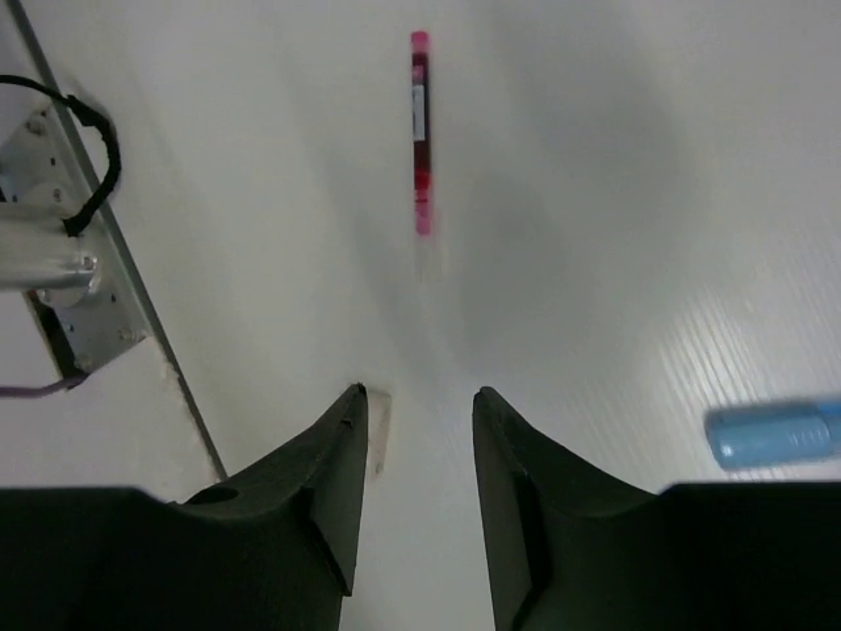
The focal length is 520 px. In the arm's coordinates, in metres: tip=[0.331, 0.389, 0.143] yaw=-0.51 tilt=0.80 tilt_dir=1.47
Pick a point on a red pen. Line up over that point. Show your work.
Red pen: at (418, 38)
Spot straight below the gripper: (527, 325)
Offset right in the image ≈ -0.063 m
Offset up in the image ≈ 0.160 m
Image right, in the arm's axes = (cos(yaw), sin(yaw)) = (cos(-0.51), sin(-0.51)) = (0.873, -0.488)
Image up, in the arm's axes = (-sin(yaw), cos(yaw)) = (0.488, 0.873)
Move = offset right × image right + offset up × image up = -0.063 × (0.873, -0.488) + 0.160 × (0.488, 0.873) = (0.023, 0.170) m
Target = tip + move = (0.331, 0.389) + (0.023, 0.170) = (0.354, 0.559) m
Distance to move = √(0.023² + 0.170²) = 0.172 m
Lined up before the move (within 0.02 m)? 0.172 ≥ 0.02, so no
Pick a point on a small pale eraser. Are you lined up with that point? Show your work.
Small pale eraser: at (377, 397)
Spot straight below the gripper: (527, 325)
Offset right in the image ≈ -0.095 m
Offset up in the image ≈ -0.052 m
Image right, in the arm's axes = (cos(yaw), sin(yaw)) = (cos(-0.51), sin(-0.51)) = (0.873, -0.488)
Image up, in the arm's axes = (-sin(yaw), cos(yaw)) = (0.488, 0.873)
Move = offset right × image right + offset up × image up = -0.095 × (0.873, -0.488) + (-0.052) × (0.488, 0.873) = (-0.108, 0.001) m
Target = tip + move = (0.331, 0.389) + (-0.108, 0.001) = (0.223, 0.390) m
Distance to move = √((-0.108)² + 0.001²) = 0.108 m
Lined up (within 0.02 m)? 0.108 ≥ 0.02, so no
